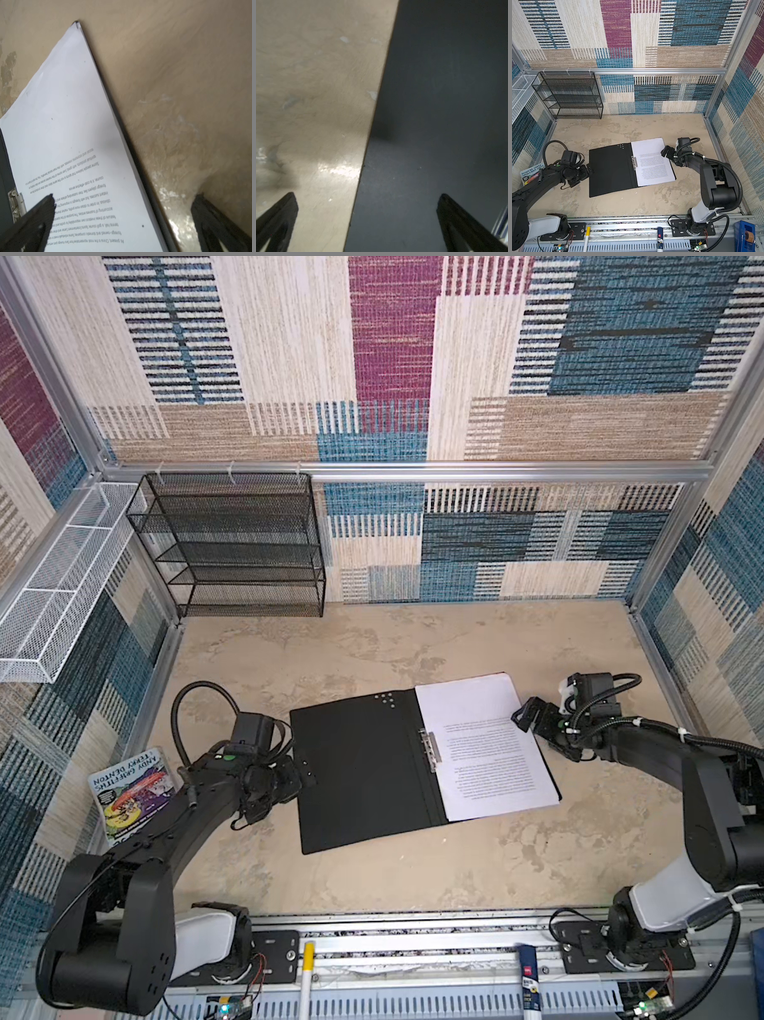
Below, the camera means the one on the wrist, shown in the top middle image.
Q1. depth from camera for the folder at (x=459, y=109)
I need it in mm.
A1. I'd say 142 mm.

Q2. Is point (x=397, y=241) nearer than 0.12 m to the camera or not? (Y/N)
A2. N

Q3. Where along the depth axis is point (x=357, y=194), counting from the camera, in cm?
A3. Close to 12.2 cm.

